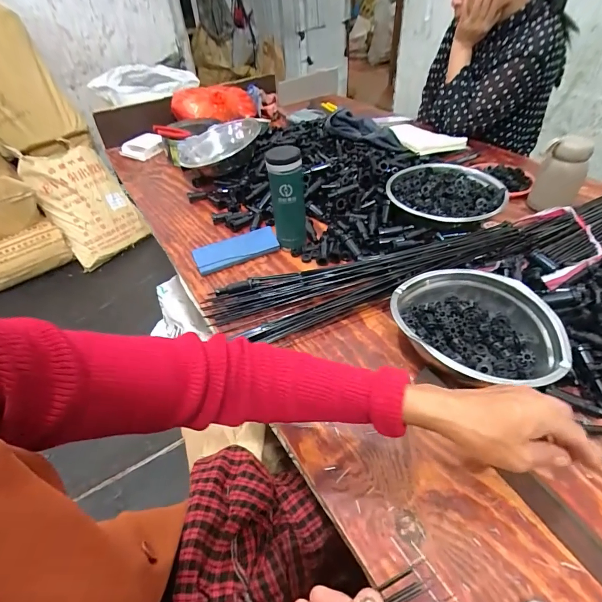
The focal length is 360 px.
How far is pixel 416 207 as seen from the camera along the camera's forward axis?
689mm

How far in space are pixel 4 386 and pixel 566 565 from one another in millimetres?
476

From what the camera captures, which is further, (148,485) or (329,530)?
(148,485)

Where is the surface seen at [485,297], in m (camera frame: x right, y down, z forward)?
(0.283, -0.005, 0.552)

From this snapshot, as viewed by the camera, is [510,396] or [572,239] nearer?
[510,396]

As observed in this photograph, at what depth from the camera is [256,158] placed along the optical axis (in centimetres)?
102.6

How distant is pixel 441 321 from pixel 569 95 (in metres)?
1.517

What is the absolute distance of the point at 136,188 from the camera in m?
1.045

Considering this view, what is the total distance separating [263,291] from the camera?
0.594 m

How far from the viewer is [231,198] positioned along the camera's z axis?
35.70 inches

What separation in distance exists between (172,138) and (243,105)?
392 millimetres

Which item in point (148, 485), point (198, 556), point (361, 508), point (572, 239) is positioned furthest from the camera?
point (148, 485)

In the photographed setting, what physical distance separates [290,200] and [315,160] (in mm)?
303

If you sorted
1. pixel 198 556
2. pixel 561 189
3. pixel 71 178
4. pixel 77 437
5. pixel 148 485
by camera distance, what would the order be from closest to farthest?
1. pixel 77 437
2. pixel 198 556
3. pixel 561 189
4. pixel 148 485
5. pixel 71 178

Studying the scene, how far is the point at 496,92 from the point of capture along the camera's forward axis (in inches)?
36.18

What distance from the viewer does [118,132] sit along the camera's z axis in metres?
1.270

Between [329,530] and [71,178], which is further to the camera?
[71,178]

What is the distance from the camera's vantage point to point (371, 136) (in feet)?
3.022

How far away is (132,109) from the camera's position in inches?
51.75

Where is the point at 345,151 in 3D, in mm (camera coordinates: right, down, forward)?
(110, -374, 897)

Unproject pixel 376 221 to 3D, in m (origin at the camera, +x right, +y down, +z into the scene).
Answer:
(0.153, -0.161, 0.728)

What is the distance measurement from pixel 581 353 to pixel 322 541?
448mm

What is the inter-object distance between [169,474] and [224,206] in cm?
93.7
